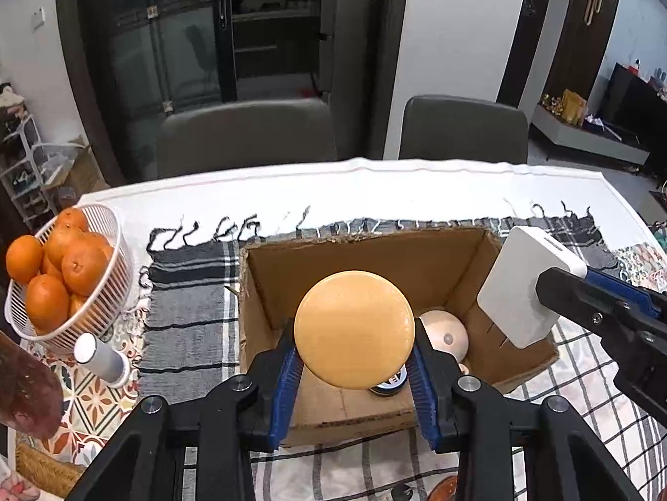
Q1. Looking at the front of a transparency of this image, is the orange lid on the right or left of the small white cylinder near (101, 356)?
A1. right

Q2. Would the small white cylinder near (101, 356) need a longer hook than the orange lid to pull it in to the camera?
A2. yes

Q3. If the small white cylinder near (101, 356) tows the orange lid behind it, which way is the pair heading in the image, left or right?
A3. left

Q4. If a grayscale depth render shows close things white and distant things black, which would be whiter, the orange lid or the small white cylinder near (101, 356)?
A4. the orange lid

